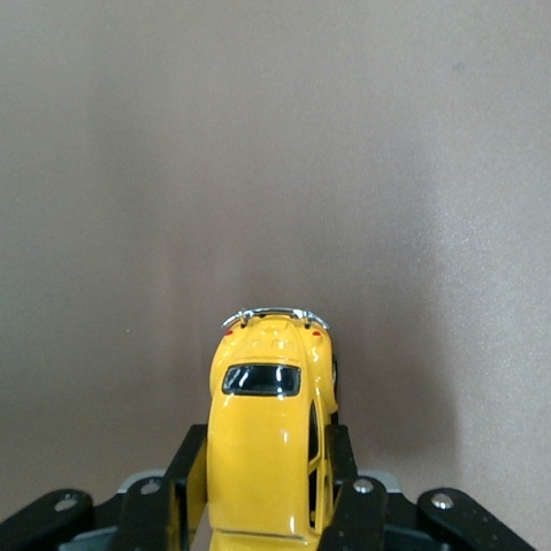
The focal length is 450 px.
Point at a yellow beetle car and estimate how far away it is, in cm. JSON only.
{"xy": [273, 370], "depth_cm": 13.9}
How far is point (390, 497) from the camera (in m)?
0.120
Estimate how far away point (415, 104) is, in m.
0.171
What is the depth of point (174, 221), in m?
0.189
